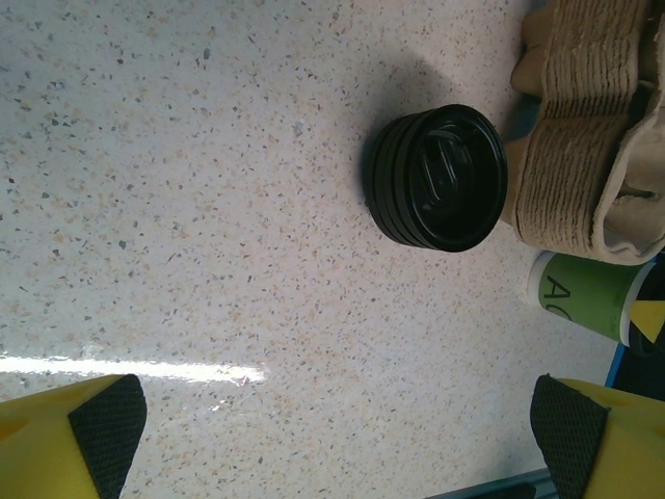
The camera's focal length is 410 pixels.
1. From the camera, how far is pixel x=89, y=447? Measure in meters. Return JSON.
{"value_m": 0.074}
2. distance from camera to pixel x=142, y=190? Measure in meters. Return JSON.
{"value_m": 0.201}
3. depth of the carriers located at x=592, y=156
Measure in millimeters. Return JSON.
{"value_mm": 265}
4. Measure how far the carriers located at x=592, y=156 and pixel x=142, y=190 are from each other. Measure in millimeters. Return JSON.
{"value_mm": 277}
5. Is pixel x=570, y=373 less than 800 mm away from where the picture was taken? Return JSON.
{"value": true}
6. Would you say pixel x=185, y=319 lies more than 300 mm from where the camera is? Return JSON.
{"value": false}
